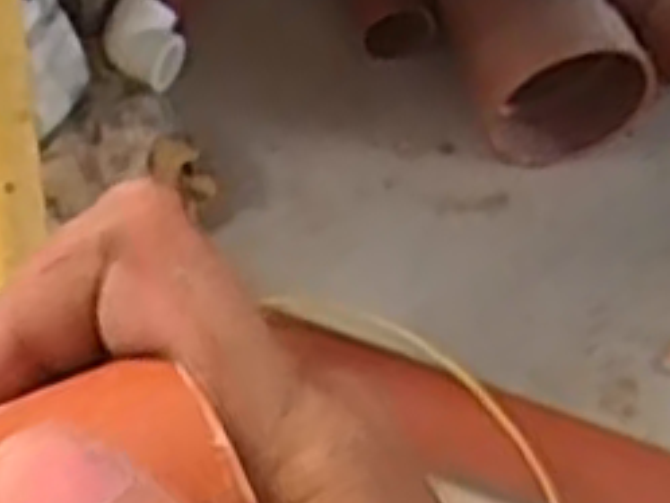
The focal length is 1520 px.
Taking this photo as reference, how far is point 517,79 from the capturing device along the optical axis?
3.488 feet

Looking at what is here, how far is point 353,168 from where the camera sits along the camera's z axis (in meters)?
1.086

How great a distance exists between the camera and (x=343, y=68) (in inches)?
44.82

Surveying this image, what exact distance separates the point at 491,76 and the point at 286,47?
0.163 meters

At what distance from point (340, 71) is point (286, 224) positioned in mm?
138

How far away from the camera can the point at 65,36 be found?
101.7cm

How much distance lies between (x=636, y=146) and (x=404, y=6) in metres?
0.191

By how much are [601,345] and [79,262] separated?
0.843m

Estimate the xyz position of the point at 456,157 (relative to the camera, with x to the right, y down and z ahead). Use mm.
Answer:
(84, -66, 1088)

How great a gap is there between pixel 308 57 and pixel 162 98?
12.9 cm

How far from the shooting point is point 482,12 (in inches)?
42.77

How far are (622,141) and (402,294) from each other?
0.667 feet

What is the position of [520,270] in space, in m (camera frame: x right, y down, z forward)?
(0.124, 0.013, 1.051)

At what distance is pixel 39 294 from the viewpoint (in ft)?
0.700

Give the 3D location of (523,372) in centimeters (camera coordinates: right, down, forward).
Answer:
(12.0, 7.8, 100.4)

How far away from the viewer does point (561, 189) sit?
107.9 cm

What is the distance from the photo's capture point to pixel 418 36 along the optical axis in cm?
111.3

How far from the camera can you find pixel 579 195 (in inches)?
42.52
